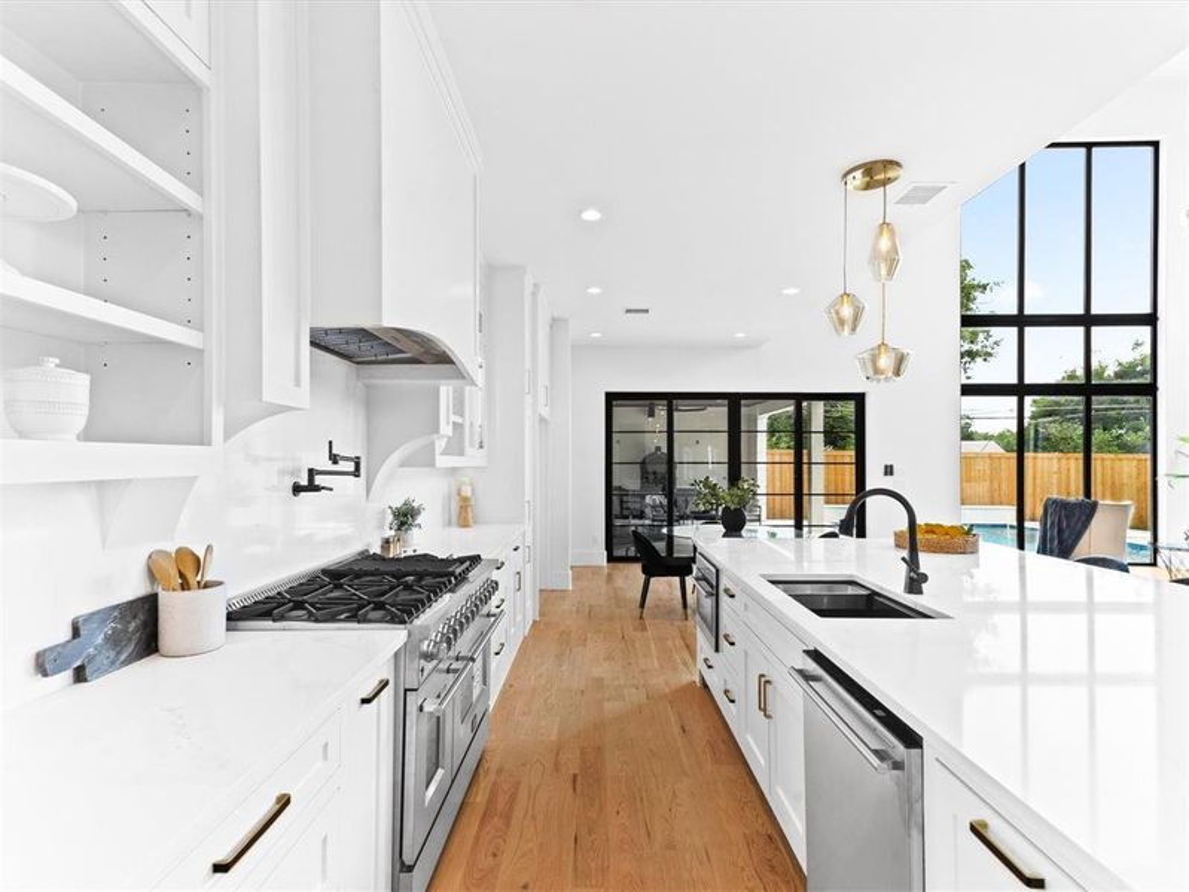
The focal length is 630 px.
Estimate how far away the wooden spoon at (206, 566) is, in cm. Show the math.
Edges: (209, 544), (200, 588)
Real span across the line of sight ≈ 11.0 cm
Span in the image = √((209 − 200)² + (588 − 544)²) = 45 px
Distance from the camera = focal length × real span ÷ span in the image = 630 × 11.0 ÷ 45 = 154.0 cm
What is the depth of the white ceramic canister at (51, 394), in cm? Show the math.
Edges: (0, 397), (90, 397)
Real span across the line of sight ≈ 14.1 cm
Span in the image = 90 − 0 = 90 px
Distance from the camera = focal length × real span ÷ span in the image = 630 × 14.1 ÷ 90 = 98.7 cm
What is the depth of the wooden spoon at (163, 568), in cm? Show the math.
Edges: (157, 549), (170, 591)
Real span across the line of sight ≈ 10.1 cm
Span in the image = √((170 − 157)² + (591 − 549)²) = 44 px
Distance from the camera = focal length × real span ÷ span in the image = 630 × 10.1 ÷ 44 = 144.6 cm
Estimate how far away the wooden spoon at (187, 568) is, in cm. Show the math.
Edges: (185, 546), (193, 590)
Real span across the line of sight ≈ 10.6 cm
Span in the image = √((193 − 185)² + (590 − 546)²) = 45 px
Distance from the camera = focal length × real span ÷ span in the image = 630 × 10.6 ÷ 45 = 148.4 cm
